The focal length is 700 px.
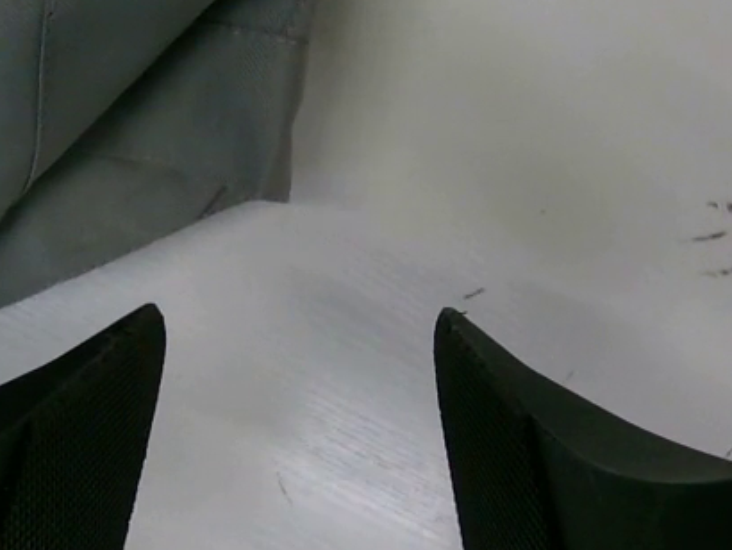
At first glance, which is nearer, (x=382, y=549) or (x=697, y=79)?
(x=697, y=79)

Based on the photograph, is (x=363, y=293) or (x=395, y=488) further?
(x=395, y=488)

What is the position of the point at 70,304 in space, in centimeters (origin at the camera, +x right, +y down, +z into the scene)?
(-9.8, 1.0, 22.6)

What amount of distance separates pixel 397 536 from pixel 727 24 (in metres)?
0.207

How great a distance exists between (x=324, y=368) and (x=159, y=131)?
0.340 feet

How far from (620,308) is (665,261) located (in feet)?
0.070

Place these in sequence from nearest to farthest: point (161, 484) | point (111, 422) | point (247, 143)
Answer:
point (111, 422) → point (247, 143) → point (161, 484)

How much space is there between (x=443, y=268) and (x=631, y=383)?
8.1cm

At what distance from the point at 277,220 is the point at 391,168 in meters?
0.040

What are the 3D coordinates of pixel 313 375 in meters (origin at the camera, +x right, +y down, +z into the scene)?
(-0.018, 0.034, 0.242)

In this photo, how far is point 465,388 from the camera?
12.0 cm

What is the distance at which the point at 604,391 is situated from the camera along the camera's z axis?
253 mm

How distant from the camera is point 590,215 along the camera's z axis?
23.3 centimetres

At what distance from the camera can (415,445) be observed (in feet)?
0.833

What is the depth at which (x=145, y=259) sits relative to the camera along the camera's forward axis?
8.82 inches

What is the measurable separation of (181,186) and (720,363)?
0.195m

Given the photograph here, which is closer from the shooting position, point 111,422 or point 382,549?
point 111,422

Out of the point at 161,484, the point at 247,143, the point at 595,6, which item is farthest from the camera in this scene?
the point at 161,484

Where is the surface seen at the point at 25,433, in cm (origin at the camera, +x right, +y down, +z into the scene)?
(-4.1, 1.9, 8.3)

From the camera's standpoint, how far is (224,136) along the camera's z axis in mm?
170

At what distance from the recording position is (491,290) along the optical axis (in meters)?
0.238

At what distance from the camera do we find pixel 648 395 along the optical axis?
0.840ft

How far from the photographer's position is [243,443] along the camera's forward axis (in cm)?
24.8
